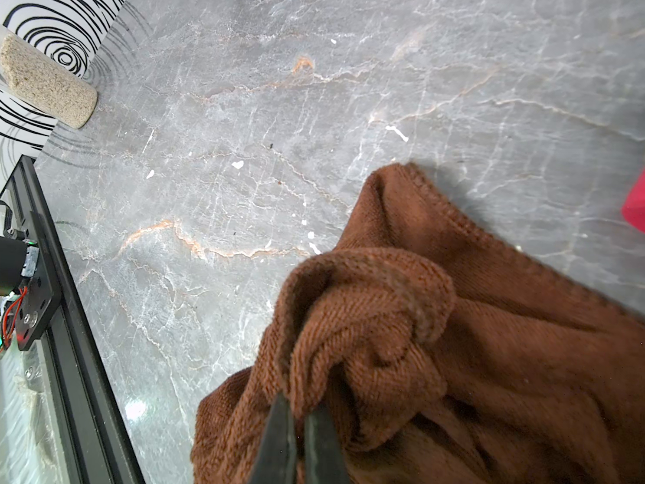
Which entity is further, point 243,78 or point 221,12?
point 221,12

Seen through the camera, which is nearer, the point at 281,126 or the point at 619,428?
the point at 619,428

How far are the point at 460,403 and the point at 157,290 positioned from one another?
0.694ft

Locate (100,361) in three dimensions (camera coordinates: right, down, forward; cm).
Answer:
(-18.9, 9.4, 23.2)

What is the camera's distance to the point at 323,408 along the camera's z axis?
0.09 m

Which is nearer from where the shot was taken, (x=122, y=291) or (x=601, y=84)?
(x=601, y=84)

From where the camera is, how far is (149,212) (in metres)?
0.25

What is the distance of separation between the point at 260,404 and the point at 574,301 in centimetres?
11.3

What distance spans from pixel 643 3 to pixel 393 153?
107 mm

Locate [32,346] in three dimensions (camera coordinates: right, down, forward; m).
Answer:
(-0.302, 0.101, 0.279)

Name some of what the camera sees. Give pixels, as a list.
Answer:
- brown cloth [476, 359]

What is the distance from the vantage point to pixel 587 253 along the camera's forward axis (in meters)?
0.11

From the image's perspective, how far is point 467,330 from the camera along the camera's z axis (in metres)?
0.11

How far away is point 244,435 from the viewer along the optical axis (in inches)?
3.74

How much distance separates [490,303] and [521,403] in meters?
0.03

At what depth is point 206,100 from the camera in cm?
25.8

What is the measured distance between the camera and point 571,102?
0.13 metres

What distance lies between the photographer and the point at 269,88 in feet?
0.72
